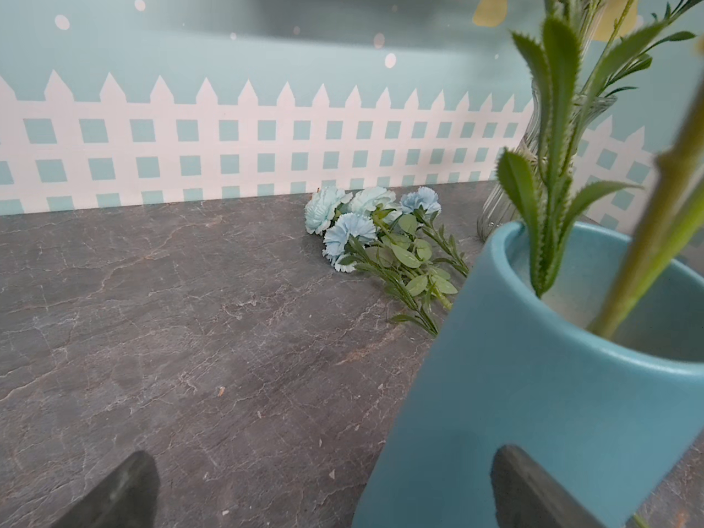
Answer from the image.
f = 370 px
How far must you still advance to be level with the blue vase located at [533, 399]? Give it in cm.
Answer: Approximately 1.2 cm.
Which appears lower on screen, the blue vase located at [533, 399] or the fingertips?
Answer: The fingertips are lower in the image.
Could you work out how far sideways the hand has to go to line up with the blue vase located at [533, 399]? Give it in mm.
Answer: Roughly 57 mm to the right.
